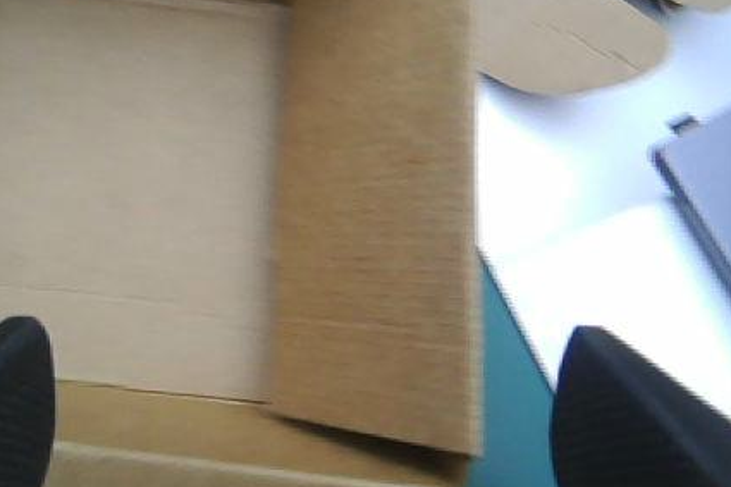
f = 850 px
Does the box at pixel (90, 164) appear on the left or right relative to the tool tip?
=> left
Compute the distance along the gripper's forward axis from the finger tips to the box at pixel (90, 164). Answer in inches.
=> 9.8
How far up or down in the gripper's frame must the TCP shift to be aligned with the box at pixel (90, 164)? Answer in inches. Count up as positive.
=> -2.5
